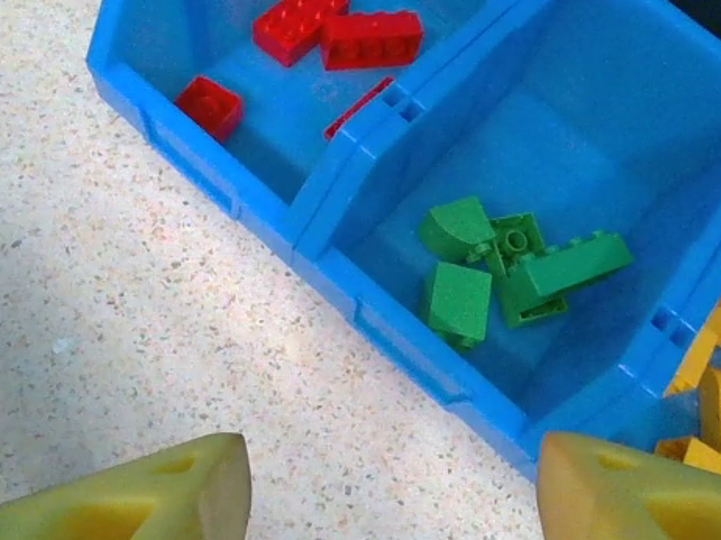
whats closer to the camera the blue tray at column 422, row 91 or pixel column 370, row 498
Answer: That would be the blue tray at column 422, row 91.
